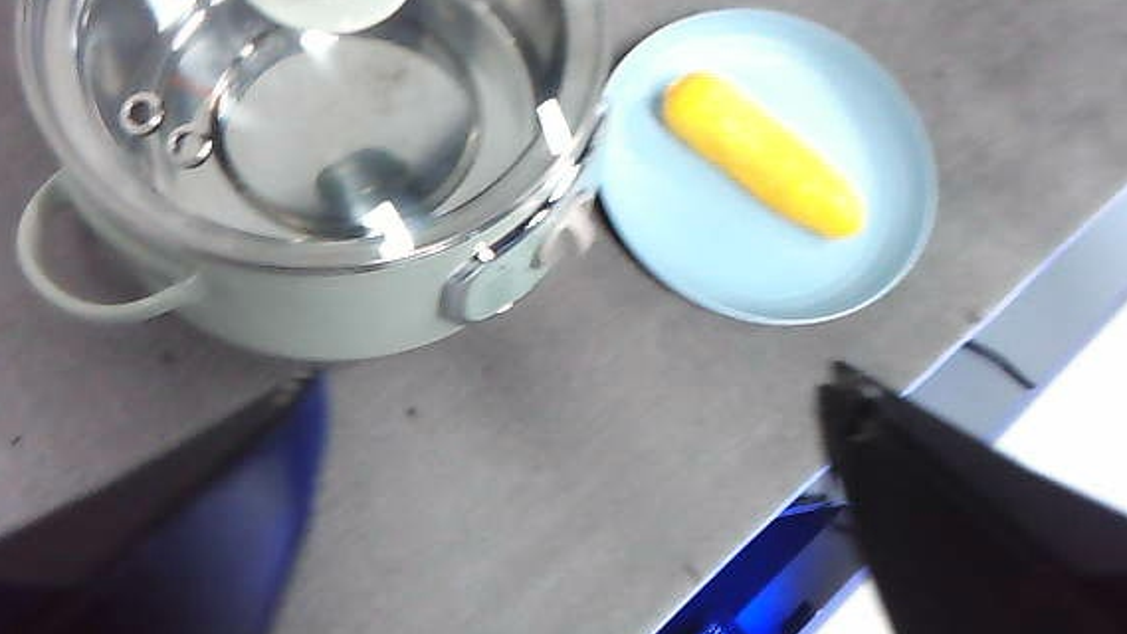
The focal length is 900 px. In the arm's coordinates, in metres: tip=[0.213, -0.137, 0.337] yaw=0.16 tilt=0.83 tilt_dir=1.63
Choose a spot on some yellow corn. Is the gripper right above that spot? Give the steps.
Yellow corn: pixel (708, 111)
Spot straight below the gripper: (502, 582)
Offset right in the image ≈ 0.106 m
Offset up in the image ≈ 0.244 m
Image right, in the arm's axes = (cos(yaw), sin(yaw)) = (cos(0.16), sin(0.16)) = (0.987, 0.159)
Image up, in the arm's axes = (-sin(yaw), cos(yaw)) = (-0.159, 0.987)
Move = offset right * image right + offset up * image up = 0.106 * (0.987, 0.159) + 0.244 * (-0.159, 0.987) = (0.066, 0.258) m
Goal = tip + move = (0.213, -0.137) + (0.066, 0.258) = (0.279, 0.121) m
Length of the move = sqrt(0.066^2 + 0.258^2) = 0.266 m
Lined up (within 0.02 m)? 0.266 >= 0.02, so no
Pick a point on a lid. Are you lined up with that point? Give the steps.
Lid: pixel (347, 123)
Spot straight below the gripper: (502, 582)
Offset right in the image ≈ -0.090 m
Offset up in the image ≈ 0.216 m
Image right, in the arm's axes = (cos(yaw), sin(yaw)) = (cos(0.16), sin(0.16)) = (0.987, 0.159)
Image up, in the arm's axes = (-sin(yaw), cos(yaw)) = (-0.159, 0.987)
Move = offset right * image right + offset up * image up = -0.090 * (0.987, 0.159) + 0.216 * (-0.159, 0.987) = (-0.123, 0.199) m
Goal = tip + move = (0.213, -0.137) + (-0.123, 0.199) = (0.090, 0.062) m
Length of the move = sqrt((-0.123)^2 + 0.199^2) = 0.234 m
Lined up (within 0.02 m)? 0.234 >= 0.02, so no
